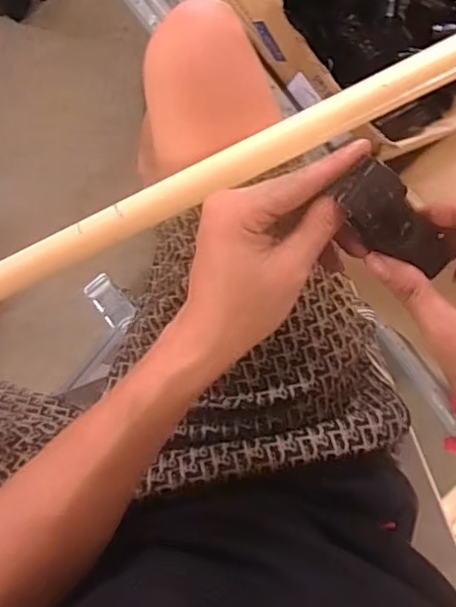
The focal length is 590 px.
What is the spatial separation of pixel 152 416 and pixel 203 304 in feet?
0.253

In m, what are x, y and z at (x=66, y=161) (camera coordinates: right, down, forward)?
(-0.276, -0.243, 0.980)

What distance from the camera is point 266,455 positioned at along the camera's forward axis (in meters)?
0.456

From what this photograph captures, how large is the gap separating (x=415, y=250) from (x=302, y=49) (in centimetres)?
39.7

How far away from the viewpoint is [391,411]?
0.486m

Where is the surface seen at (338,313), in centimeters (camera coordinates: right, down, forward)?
(8.8, 0.6, 48.1)

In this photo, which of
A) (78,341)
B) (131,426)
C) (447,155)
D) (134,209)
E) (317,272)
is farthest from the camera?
(78,341)

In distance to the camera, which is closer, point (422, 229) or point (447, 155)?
point (422, 229)

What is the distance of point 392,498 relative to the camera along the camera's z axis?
48.9cm

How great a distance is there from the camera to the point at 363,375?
52.2 cm

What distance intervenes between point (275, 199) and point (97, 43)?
732 millimetres

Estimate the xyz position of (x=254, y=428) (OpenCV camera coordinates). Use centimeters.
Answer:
(1.9, 9.5, 47.4)

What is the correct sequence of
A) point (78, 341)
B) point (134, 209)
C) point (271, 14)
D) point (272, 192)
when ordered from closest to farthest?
point (272, 192) → point (134, 209) → point (271, 14) → point (78, 341)

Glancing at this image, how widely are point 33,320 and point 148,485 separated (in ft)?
1.867

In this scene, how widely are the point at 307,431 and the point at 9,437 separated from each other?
0.261 metres

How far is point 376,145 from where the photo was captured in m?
0.662

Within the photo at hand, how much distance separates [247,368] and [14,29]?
0.713m

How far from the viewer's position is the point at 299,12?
2.287 feet

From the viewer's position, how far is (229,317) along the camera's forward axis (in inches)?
13.19

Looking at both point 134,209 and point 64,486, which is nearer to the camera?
point 64,486

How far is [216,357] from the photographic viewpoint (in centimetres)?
34.7

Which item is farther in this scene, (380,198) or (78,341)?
(78,341)

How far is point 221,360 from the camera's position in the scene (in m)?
0.349
